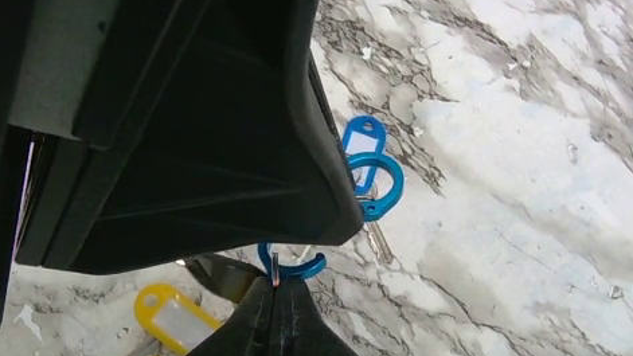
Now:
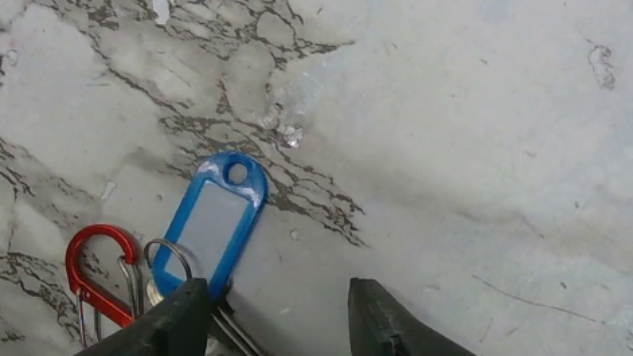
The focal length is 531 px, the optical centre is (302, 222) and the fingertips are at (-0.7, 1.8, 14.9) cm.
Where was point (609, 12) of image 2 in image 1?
[578, 132]
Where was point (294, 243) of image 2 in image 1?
[405, 182]
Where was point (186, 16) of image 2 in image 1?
[378, 60]
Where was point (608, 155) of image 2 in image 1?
[569, 192]
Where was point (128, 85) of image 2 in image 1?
[337, 78]
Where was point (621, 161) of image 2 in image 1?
[575, 198]
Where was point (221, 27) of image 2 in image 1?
[394, 71]
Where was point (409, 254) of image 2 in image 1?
[464, 207]
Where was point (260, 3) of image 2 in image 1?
[417, 68]
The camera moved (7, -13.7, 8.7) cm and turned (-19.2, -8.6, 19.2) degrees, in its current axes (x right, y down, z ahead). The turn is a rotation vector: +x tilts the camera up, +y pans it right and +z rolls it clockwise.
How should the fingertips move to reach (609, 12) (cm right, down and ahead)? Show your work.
Same point in image 1: (578, 132)
Lens distortion: small
Without the rotation = (578, 132) rotated by (19.2, 8.6, -19.2) degrees = (653, -221)
Disparity in y = -221 - 12 = -233 px
Pixels from centre = -221 - 222 = -443 px
Depth = (focal length × move down - pixels from centre × move ahead) / disparity = (531 × (-13.7) - (-443) × 8.7) / (-233) = (-7274.7 - (-3854.1)) / (-233) = -3420.6 / (-233) = 14.7 cm
Right of the camera = (x - centre x) × depth / focal length = (609 - 302) × 14.7 / 531 = 8.5 cm
Down from the camera = (y - centre y) × depth / focal length = (12 - 222) × 14.7 / 531 = -5.8 cm
Offset = (right, down, depth) - fingertips = (8.5, -5.8, 14.7) - (-0.7, 1.8, 14.9) = (9.2, -7.6, -0.2) cm
Would closing now pinch that exact spot? no
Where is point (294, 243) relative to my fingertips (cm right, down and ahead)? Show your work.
Same point in image 1: (405, 182)
Lens distortion: small
Without the rotation = (405, 182) rotated by (19.2, 8.6, -19.2) degrees = (450, -64)
Disparity in y = -64 - 243 = -307 px
Pixels from centre = -64 - 222 = -286 px
Depth = (focal length × move down - pixels from centre × move ahead) / disparity = (531 × (-13.7) - (-286) × 8.7) / (-307) = (-7274.7 - (-2488.2)) / (-307) = -4786.5 / (-307) = 15.6 cm
Right of the camera = (x - centre x) × depth / focal length = (294 - 302) × 15.6 / 531 = -0.2 cm
Down from the camera = (y - centre y) × depth / focal length = (243 - 222) × 15.6 / 531 = 0.6 cm
Offset = (right, down, depth) - fingertips = (-0.2, 0.6, 15.6) - (-0.7, 1.8, 14.9) = (0.5, -1.2, 0.7) cm
Would closing now pinch that exact spot? maybe
